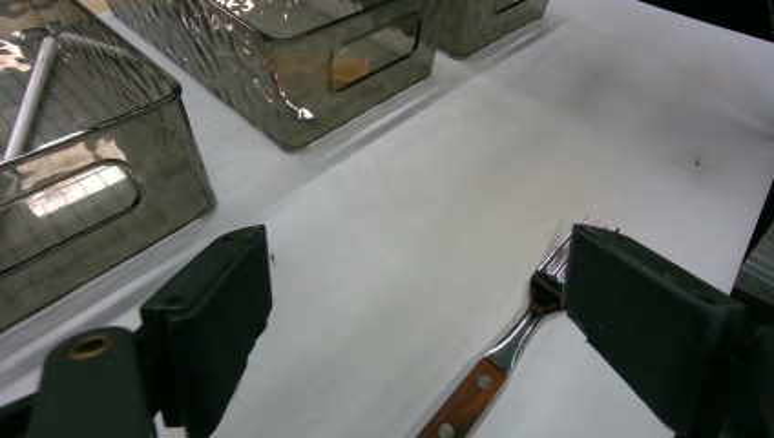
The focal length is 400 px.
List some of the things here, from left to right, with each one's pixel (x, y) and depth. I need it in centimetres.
white stick: [44, 62], 27.9 cm
transparent gray plastic bin: [108, 166], 16.0 cm
transparent gray plastic bin: [296, 70], 21.5 cm
fork with wooden handle: [470, 400], 16.5 cm

